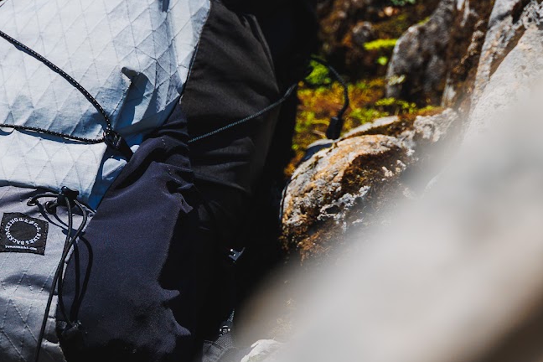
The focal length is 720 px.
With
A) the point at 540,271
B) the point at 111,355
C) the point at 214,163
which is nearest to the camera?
the point at 540,271

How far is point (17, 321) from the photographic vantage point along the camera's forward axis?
3.37 metres

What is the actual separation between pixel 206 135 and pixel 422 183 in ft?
4.30

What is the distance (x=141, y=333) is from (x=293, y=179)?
161 centimetres

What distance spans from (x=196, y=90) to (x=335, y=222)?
3.73 ft

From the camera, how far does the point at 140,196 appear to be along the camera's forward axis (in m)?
3.70

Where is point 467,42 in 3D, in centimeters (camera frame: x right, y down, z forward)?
(141, -102, 540)

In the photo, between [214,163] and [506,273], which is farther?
[214,163]

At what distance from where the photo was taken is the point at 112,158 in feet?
12.5

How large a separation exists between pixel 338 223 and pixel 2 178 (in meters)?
1.95

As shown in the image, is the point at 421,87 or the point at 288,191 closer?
the point at 288,191

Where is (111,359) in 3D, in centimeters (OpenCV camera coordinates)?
(-76, 84, 344)

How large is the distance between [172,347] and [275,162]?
2030 mm

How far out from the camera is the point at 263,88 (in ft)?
15.1

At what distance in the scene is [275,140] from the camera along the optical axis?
17.2 ft

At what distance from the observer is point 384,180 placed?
4.42 m

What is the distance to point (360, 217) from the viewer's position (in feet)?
14.3

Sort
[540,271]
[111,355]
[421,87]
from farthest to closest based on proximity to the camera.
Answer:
[421,87]
[111,355]
[540,271]

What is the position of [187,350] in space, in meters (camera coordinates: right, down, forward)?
(-0.42, 0.83, 3.63)

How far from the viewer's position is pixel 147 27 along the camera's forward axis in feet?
13.3

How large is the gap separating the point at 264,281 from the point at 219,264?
395 millimetres

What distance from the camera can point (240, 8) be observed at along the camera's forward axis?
467cm

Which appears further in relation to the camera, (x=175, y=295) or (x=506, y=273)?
(x=175, y=295)
